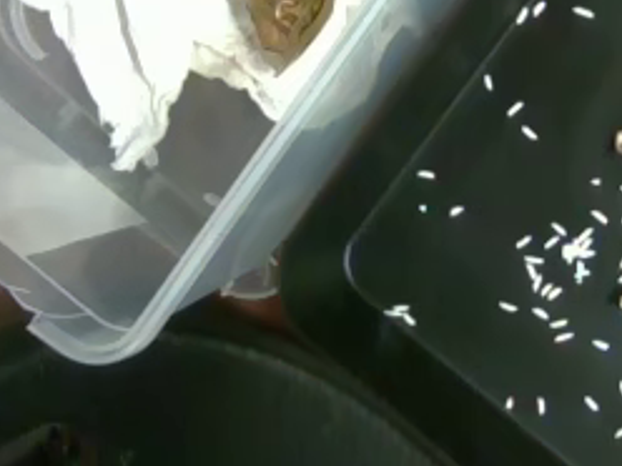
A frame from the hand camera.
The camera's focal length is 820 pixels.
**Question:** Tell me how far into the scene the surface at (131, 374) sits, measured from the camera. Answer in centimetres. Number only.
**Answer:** 35.7

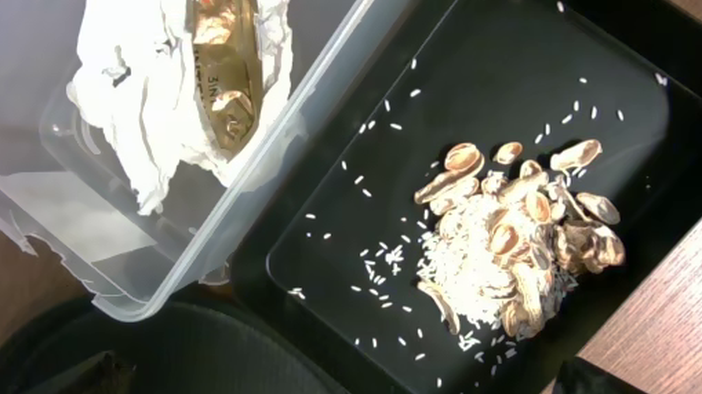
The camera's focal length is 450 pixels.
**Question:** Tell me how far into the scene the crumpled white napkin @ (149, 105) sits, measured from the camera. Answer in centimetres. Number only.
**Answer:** 29.2

